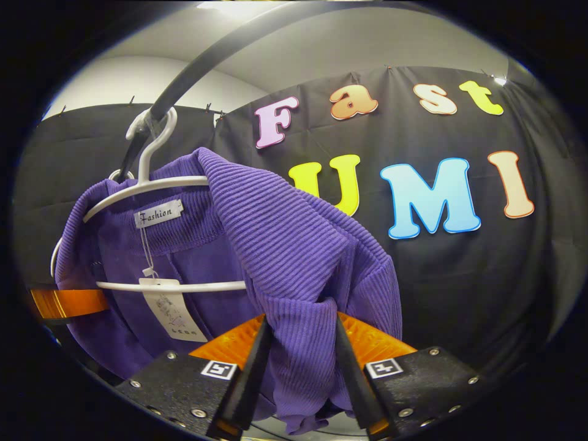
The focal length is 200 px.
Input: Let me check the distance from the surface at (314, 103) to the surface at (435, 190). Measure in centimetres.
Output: 78.2 cm
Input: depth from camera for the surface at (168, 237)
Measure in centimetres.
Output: 14.1 cm
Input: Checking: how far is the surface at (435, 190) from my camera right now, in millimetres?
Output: 587 mm
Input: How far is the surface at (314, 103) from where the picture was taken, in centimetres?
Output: 88.4 cm
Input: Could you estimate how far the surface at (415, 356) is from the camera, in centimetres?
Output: 5.2 cm
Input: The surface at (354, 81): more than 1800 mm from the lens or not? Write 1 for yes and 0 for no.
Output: 0
